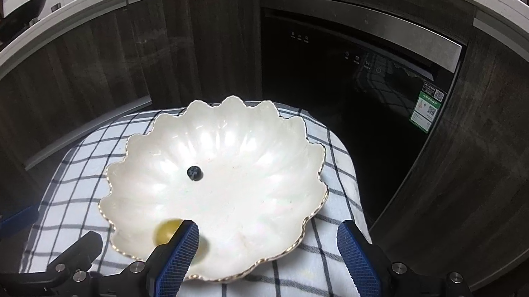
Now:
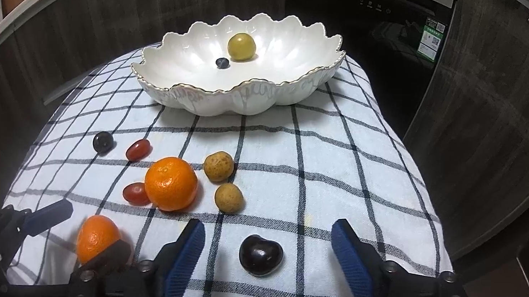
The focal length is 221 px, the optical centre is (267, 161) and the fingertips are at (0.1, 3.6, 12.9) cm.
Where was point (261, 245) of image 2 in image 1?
out of view
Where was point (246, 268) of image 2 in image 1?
out of view
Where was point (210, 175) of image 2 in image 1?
out of view
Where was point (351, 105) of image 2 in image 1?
[333, 231]
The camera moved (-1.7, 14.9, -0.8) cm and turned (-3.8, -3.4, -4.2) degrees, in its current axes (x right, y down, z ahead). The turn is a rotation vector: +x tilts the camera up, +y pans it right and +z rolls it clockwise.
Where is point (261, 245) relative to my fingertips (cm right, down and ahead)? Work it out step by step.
Same point in image 1: out of view, so can't triangulate
Estimated depth ~ 13.4 cm
Right of the camera ~ -0.4 cm
Down from the camera ~ 5.3 cm
From the fingertips = (right, down, depth) - fingertips = (-0.4, 5.3, 13.4) - (0.1, 3.6, 12.9) = (-0.5, 1.7, 0.5) cm
Would the fingertips close on that exact spot? maybe
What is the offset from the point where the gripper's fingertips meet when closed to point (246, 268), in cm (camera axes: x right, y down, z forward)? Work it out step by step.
Same point in image 1: out of view, so can't triangulate
Estimated depth ~ 13.3 cm
Right of the camera ~ -1.4 cm
Down from the camera ~ 7.1 cm
From the fingertips = (right, down, depth) - fingertips = (-1.4, 7.1, 13.3) - (0.1, 3.6, 12.9) = (-1.5, 3.5, 0.4) cm
Would the fingertips close on that exact spot? no
